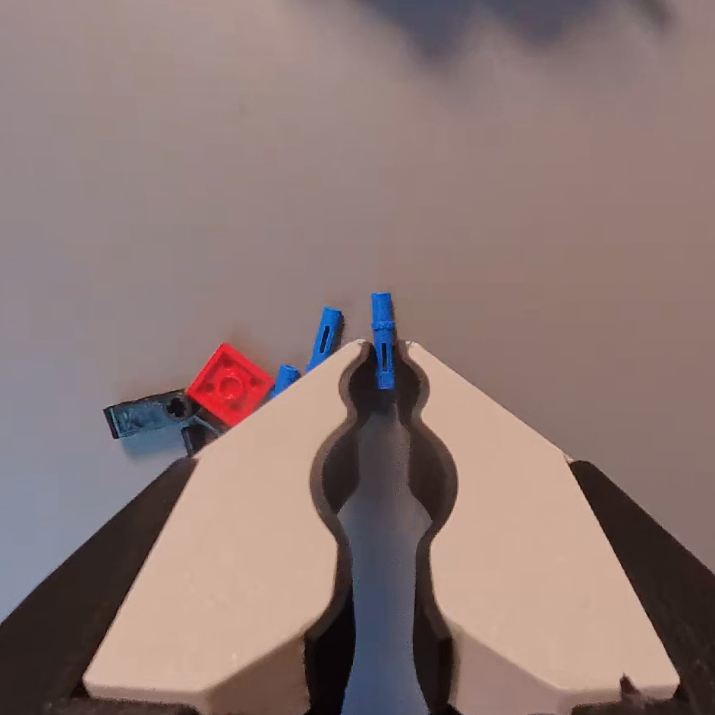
Input: Which sits further from the lens, point (567,34) or point (596,691)? Answer in a sentence.
Output: Point (567,34) is the farther one.
Input: Which sits further from the lens, point (490,105) or point (289,502)? Answer in a sentence.
Output: Point (490,105) is the farther one.
Input: Which sits further from the lens, point (160,541) or point (561,322)? Answer in a sentence.
Output: Point (561,322) is the farther one.
Input: How far does point (146,433) lie from the point of view of this shot, in meters? Tell me briefly.
Output: Estimated at 0.161 m.
Input: Checking: how far is point (567,34) from point (160,541), in meters? Answer in a sentence.
Output: I get 0.139 m.
Input: what is distance between point (596,691) and point (289,502)
In meters, please. Tell me briefly.
Output: Around 0.046 m.
Input: How much distance lies between point (146,433) and point (561,322), point to point, in meters? Tell me briefly.
Output: About 0.110 m apart.
